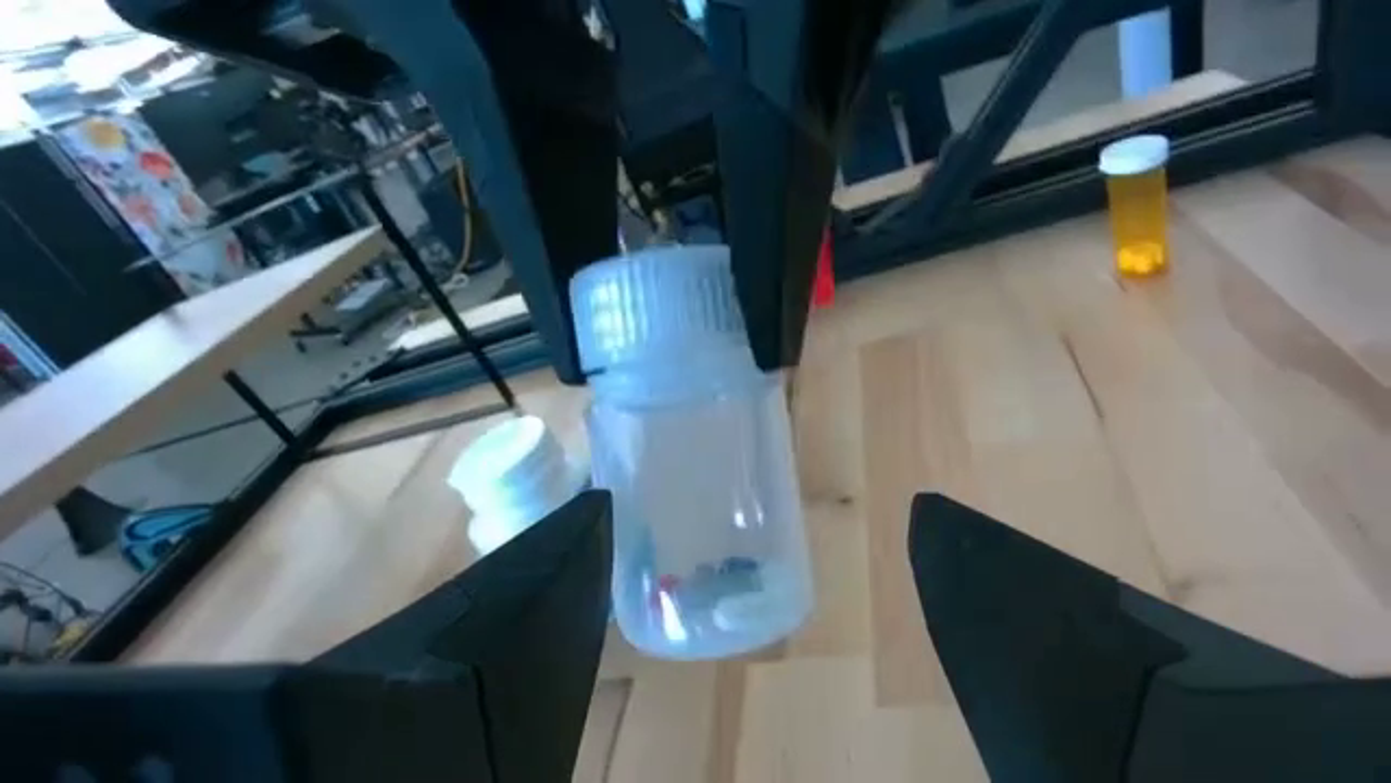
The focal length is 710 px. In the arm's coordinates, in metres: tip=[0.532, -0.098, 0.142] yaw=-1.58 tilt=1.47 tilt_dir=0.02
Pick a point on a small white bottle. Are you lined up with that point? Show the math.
Small white bottle: pixel (687, 412)
Going straight down, the gripper lands at: (766, 520)
Error right in the image ≈ -0.006 m
Error up in the image ≈ 0.004 m
Image right, in the arm's axes = (cos(yaw), sin(yaw)) = (cos(-1.58), sin(-1.58)) = (-0.009, -1.000)
Image up, in the arm's axes = (-sin(yaw), cos(yaw)) = (1.000, -0.009)
Move = error right · image right + error up · image up = -0.006 · (-0.009, -1.000) + 0.004 · (1.000, -0.009) = (0.004, 0.006) m
Goal = tip + move = (0.532, -0.098) + (0.004, 0.006) = (0.536, -0.092) m
Length of the move = √(0.004² + 0.006²) = 0.007 m
Lined up (within 0.02 m)? 0.007 < 0.02, so yes
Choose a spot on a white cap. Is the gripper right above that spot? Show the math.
White cap: pixel (1133, 155)
Going straight down, the gripper lands at: (766, 520)
Error right in the image ≈ 0.182 m
Error up in the image ≈ 0.239 m
Image right, in the arm's axes = (cos(yaw), sin(yaw)) = (cos(-1.58), sin(-1.58)) = (-0.009, -1.000)
Image up, in the arm's axes = (-sin(yaw), cos(yaw)) = (1.000, -0.009)
Move = error right · image right + error up · image up = 0.182 · (-0.009, -1.000) + 0.239 · (1.000, -0.009) = (0.237, -0.184) m
Goal = tip + move = (0.532, -0.098) + (0.237, -0.184) = (0.769, -0.282) m
Length of the move = √(0.237² + (-0.184)²) = 0.300 m
Lined up (within 0.02 m)? 0.300 ≥ 0.02, so no
